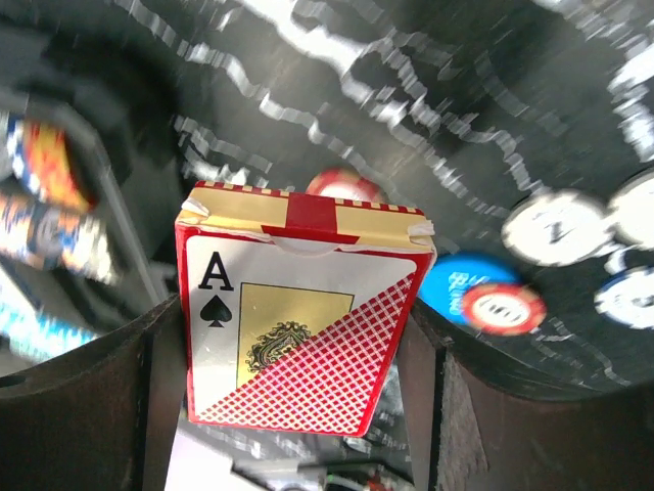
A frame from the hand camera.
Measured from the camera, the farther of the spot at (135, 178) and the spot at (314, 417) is the spot at (135, 178).
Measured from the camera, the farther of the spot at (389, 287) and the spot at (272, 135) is the spot at (272, 135).
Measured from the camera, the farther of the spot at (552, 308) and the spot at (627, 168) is the spot at (552, 308).
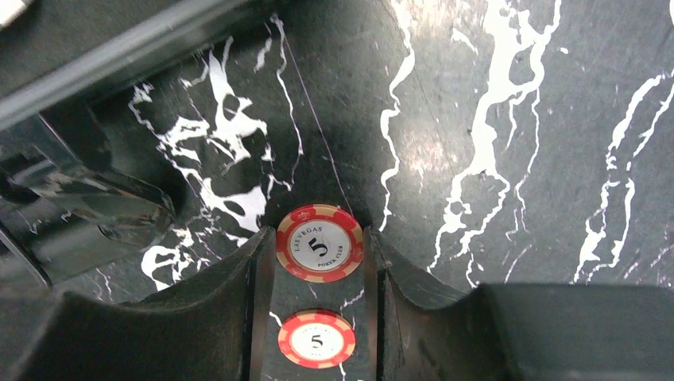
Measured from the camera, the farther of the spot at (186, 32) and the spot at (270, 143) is the spot at (270, 143).
